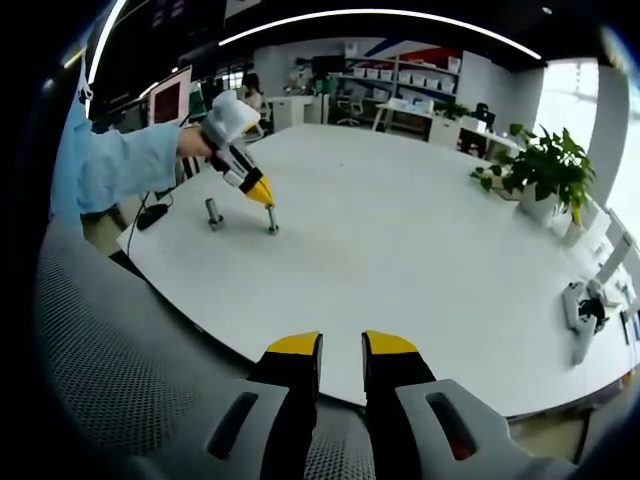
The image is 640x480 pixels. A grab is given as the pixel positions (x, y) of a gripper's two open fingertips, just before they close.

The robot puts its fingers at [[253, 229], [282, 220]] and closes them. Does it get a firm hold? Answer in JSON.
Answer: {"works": false, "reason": "misses"}

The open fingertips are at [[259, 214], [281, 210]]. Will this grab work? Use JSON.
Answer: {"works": true}

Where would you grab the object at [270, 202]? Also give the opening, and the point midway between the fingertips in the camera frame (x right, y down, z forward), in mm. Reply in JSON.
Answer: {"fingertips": [[259, 214], [281, 211]], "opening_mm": 40, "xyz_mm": [-116, -46, 364]}

